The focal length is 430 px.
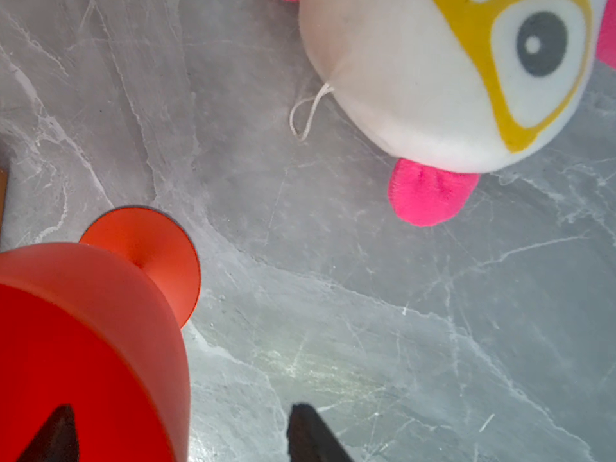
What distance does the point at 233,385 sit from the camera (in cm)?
25.3

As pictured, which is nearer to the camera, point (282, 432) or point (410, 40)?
point (410, 40)

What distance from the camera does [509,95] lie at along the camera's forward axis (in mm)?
179

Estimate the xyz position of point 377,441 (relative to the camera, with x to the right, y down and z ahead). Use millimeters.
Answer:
(33, 107, 272)

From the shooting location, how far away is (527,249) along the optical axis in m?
0.27

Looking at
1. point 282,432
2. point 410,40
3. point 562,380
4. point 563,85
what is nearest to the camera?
point 410,40

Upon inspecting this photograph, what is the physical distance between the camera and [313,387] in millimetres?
261

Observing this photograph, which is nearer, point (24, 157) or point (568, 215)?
point (24, 157)

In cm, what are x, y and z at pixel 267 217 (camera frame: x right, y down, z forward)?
(-2.4, -0.7, 24.3)

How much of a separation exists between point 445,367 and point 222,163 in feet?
0.52

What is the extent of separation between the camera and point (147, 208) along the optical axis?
0.749 ft

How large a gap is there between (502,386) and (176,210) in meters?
0.20

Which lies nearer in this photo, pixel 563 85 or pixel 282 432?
pixel 563 85

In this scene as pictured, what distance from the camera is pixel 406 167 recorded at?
0.684 feet

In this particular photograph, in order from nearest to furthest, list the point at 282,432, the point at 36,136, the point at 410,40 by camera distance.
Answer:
the point at 410,40 < the point at 36,136 < the point at 282,432

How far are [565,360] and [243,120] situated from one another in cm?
20.7

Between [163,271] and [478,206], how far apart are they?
6.74 inches

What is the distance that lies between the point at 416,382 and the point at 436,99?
15.5 cm

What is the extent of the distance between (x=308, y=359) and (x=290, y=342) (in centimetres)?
1.3

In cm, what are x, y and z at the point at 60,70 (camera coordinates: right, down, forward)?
(-13.6, -8.3, 20.8)

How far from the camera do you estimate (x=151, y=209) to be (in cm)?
22.9

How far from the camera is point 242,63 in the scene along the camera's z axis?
0.23 meters

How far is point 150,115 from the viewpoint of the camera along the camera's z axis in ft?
0.73
